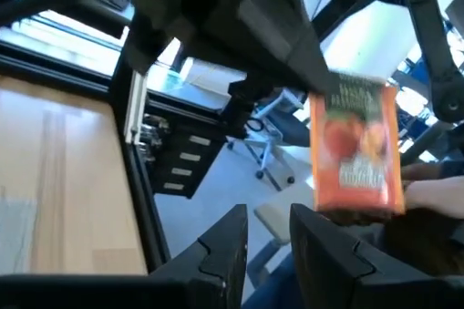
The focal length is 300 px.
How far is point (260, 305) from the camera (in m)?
0.714
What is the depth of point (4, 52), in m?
0.402
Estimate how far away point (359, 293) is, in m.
0.063
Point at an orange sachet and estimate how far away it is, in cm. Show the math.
Position in the image: (354, 122)
Edges: (351, 75), (359, 209)
Size in pixels = √((359 − 351)² + (209 − 75)²) = 134 px
True size ≈ 8.7 cm
Distance from the camera = focal length × true size / size in pixels = 300 × 8.7 / 134 = 19.5 cm
